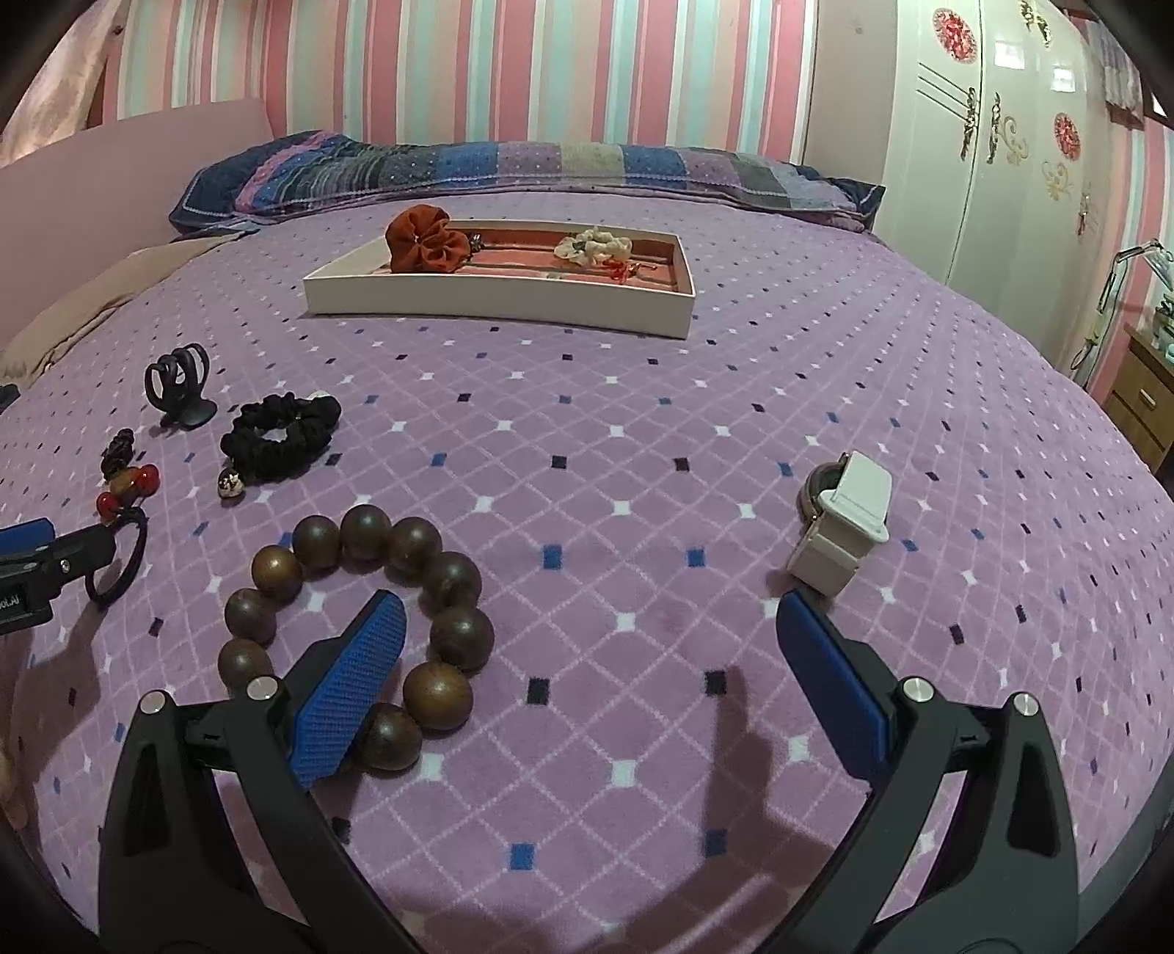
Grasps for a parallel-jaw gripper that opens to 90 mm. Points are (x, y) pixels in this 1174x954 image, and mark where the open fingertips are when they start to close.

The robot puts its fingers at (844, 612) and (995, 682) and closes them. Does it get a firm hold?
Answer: No

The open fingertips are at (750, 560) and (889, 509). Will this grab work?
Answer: Yes

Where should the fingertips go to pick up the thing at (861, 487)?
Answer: [[788, 511], [883, 560]]

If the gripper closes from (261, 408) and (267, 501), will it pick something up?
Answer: Yes

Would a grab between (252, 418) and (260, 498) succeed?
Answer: Yes

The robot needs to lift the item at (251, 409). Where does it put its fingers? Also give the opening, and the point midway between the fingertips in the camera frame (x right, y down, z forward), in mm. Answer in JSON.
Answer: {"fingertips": [[216, 451], [357, 430]], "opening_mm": 89, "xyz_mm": [-154, -13, 192]}

